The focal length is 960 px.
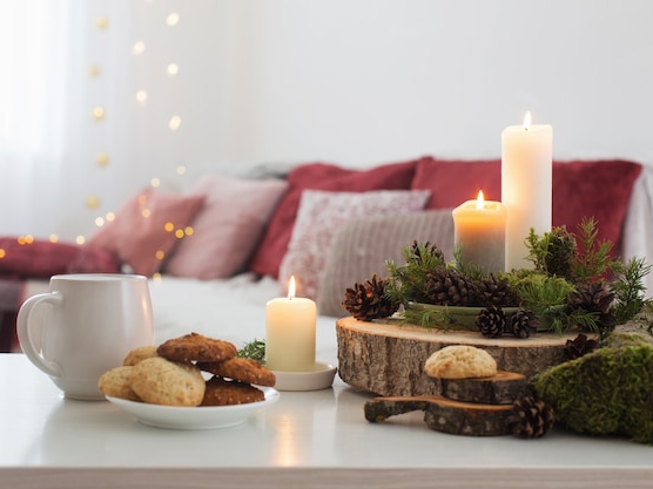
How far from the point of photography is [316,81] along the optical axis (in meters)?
3.71

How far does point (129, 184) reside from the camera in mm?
4381

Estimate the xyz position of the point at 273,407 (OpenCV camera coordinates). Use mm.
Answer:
(-56, 170, 996)

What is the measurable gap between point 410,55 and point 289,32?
1066 mm

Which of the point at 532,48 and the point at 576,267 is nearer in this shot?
the point at 576,267

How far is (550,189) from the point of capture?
3.73 feet

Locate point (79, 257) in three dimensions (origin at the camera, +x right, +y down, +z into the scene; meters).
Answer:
(-0.80, 0.04, 3.11)

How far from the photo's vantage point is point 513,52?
2.55 m

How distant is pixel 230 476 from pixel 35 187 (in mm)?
3781

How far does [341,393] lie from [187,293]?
1558mm

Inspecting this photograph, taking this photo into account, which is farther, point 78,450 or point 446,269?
point 446,269

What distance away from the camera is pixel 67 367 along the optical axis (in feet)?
3.26

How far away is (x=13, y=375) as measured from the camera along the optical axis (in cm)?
117

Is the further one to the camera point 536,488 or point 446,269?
point 446,269

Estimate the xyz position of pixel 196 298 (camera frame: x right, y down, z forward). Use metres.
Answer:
(-0.34, 0.14, 2.49)

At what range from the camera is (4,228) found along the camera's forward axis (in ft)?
13.9

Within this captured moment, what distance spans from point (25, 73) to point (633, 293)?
371 centimetres

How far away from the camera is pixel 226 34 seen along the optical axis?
14.7 feet

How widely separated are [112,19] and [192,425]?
3767mm

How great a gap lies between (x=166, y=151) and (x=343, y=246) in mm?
2383

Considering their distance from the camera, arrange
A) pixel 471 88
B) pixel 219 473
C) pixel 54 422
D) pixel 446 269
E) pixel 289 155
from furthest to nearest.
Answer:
pixel 289 155 > pixel 471 88 > pixel 446 269 > pixel 54 422 > pixel 219 473

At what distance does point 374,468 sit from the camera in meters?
0.75

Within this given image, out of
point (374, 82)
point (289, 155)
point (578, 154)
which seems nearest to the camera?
point (578, 154)
